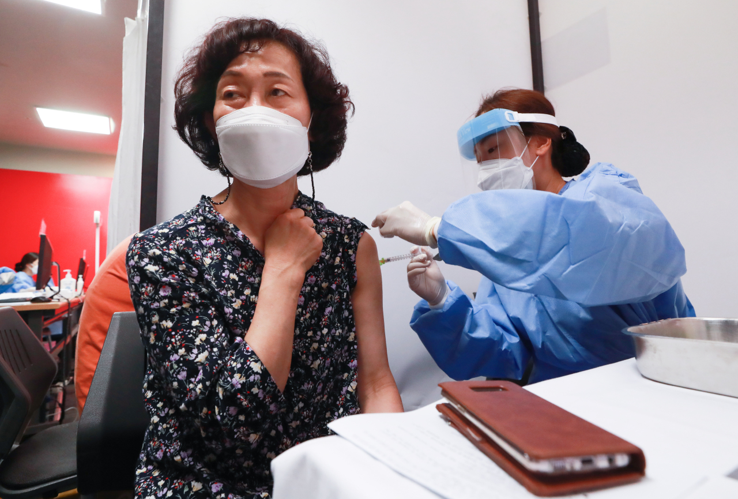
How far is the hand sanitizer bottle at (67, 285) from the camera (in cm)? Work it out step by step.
Edges: (68, 269), (67, 298)
Physical span ≈ 31.3 cm
Span in the image = √((68 − 67)² + (298 − 269)²) = 29 px
Focal length ≈ 370 px
Depth = focal length × physical span ÷ span in the image = 370 × 31.3 ÷ 29 = 399.3 cm
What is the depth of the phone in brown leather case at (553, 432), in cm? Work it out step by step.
Edges: (439, 383), (633, 482)
Physical span ≈ 18.9 cm
Span in the image = √((633 − 439)² + (482 − 383)²) = 218 px
Depth = focal length × physical span ÷ span in the image = 370 × 18.9 ÷ 218 = 32.1 cm
